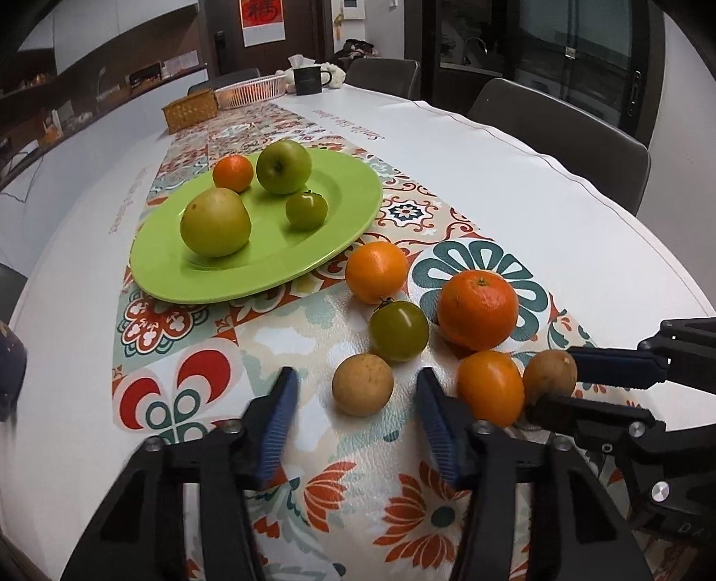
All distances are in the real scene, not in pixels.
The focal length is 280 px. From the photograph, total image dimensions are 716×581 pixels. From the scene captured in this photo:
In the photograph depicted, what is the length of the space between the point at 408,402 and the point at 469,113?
0.59 meters

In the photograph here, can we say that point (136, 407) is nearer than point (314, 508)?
No

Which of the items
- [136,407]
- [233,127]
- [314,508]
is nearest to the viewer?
[314,508]

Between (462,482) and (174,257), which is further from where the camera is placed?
(174,257)

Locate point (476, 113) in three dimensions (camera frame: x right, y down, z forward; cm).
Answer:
(24.0, -36.5, 45.7)

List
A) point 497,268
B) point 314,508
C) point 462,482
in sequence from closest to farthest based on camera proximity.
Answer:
point 462,482
point 314,508
point 497,268

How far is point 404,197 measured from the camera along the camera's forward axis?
242 millimetres

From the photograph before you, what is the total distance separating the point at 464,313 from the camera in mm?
121

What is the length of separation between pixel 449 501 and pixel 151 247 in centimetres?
26.3

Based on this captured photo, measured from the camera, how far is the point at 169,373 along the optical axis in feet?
0.43

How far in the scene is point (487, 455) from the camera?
61mm

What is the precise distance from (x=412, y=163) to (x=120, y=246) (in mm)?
343

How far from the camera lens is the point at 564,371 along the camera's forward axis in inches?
3.65

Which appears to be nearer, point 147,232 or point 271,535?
point 271,535

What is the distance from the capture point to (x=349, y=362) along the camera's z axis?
0.370 feet

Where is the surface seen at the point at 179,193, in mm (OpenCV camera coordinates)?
(-186, -104, 241)

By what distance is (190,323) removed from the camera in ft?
0.51

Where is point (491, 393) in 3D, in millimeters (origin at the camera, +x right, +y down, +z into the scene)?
(52, 40, 96)

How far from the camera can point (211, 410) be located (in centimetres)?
11.9

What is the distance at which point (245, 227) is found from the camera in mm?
175

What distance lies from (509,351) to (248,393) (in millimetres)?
139

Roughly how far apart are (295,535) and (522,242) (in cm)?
24.3

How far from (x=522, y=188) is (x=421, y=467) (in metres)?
0.30
